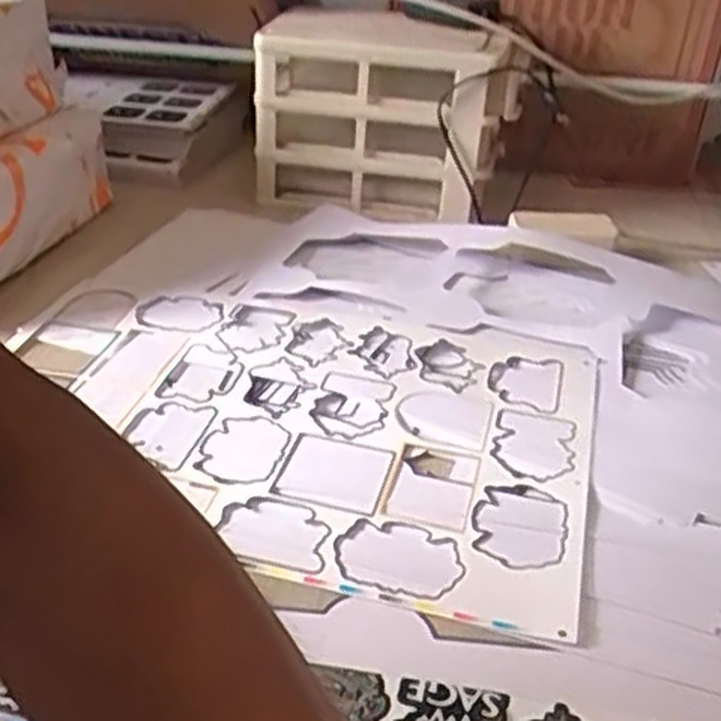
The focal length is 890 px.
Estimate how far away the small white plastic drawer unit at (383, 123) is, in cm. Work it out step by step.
Opposite edges: (255, 114), (518, 114)
Actual size ≈ 30.1 cm
Size in pixels = 518 − 255 = 263 px
Distance from the camera = focal length × actual size / size in pixels = 890 × 30.1 / 263 = 101.9 cm
